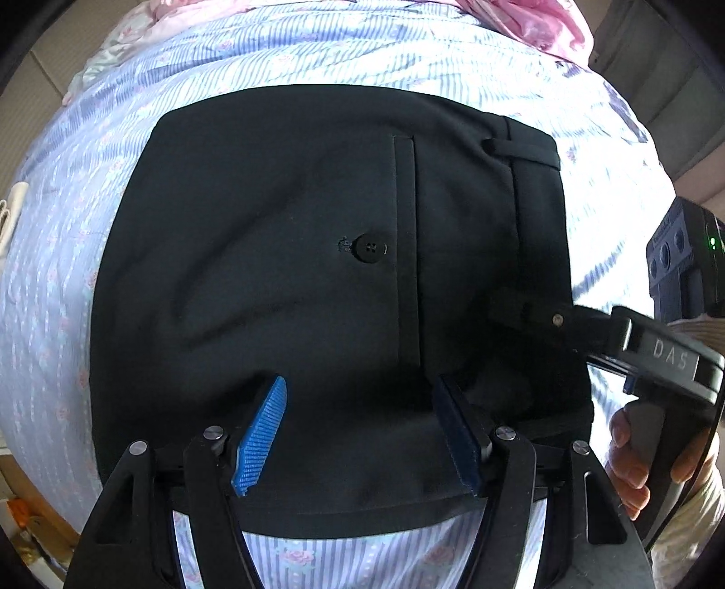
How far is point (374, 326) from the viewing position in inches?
5.19

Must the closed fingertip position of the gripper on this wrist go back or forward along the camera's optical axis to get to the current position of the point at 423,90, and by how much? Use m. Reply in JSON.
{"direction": "forward", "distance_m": 0.062}

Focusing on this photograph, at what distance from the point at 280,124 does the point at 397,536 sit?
0.889 feet

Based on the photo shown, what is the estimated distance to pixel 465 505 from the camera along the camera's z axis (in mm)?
127

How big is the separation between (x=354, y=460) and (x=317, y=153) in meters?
0.16

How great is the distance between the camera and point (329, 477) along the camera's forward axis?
122 mm

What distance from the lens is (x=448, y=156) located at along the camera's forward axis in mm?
136

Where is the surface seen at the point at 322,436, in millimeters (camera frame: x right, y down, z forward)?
(-18, 62, 125)

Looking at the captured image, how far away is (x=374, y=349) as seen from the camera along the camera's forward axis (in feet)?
0.43

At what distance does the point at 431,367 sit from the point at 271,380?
2.96 inches

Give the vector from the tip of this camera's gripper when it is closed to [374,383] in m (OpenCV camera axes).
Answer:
(0.007, 0.001, -0.001)

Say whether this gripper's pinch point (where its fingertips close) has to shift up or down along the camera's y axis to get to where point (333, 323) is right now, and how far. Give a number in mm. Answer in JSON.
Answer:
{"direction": "up", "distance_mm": 27}

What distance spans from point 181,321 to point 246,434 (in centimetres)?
8.4

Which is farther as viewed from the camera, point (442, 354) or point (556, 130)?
point (556, 130)

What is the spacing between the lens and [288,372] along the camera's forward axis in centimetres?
12.9

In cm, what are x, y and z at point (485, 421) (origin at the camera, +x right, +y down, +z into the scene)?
(4.3, 3.8, 8.2)

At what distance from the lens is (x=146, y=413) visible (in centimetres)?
12.1

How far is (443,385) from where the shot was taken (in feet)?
0.34

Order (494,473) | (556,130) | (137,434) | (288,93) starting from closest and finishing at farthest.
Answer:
(494,473) < (137,434) < (288,93) < (556,130)

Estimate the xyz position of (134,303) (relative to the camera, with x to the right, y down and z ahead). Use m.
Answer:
(-0.136, -0.003, 0.128)

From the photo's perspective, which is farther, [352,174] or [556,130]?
[556,130]

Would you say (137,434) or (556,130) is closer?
(137,434)

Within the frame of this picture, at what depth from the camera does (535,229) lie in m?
0.13

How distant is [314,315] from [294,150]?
9.5 centimetres

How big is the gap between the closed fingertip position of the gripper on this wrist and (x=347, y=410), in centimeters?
1.6

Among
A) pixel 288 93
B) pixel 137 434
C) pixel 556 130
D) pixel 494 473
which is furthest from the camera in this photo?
pixel 556 130

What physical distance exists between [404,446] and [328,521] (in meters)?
0.07
